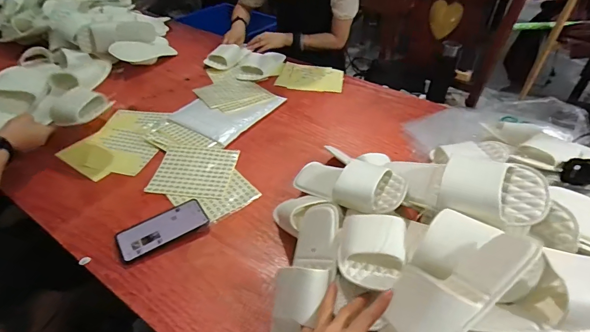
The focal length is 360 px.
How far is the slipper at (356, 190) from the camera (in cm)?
67.7
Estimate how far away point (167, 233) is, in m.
0.673
